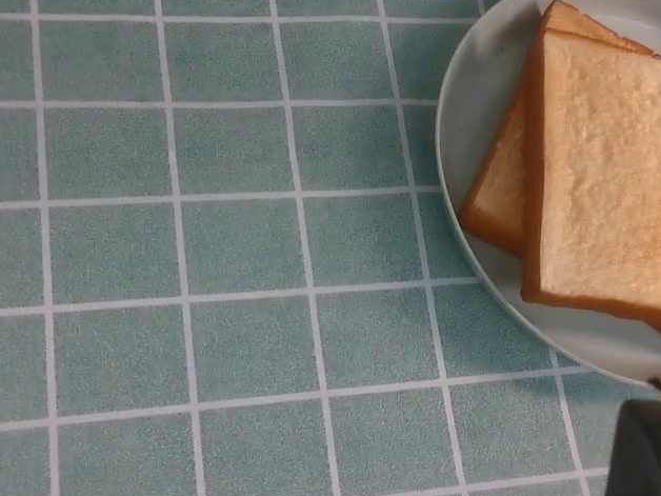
Query: If you stretched a string from point (240, 159) straight to point (44, 84), how long would it be?
Result: 7.8 centimetres.
Query: Check whether the distance from the camera to point (416, 292) is below 20 centimetres. (Y/N)
Result: N.
Query: Depth reading at point (639, 201)?
Result: 37.4 centimetres.
Query: How far apart are point (544, 52) and point (199, 6) in real space, point to point?
Result: 14.0 centimetres.
Query: Compute the depth of point (240, 159) in camera coordinates.
Result: 36.8 centimetres.
Query: Camera distance of point (335, 226)?
Result: 37.2 centimetres.
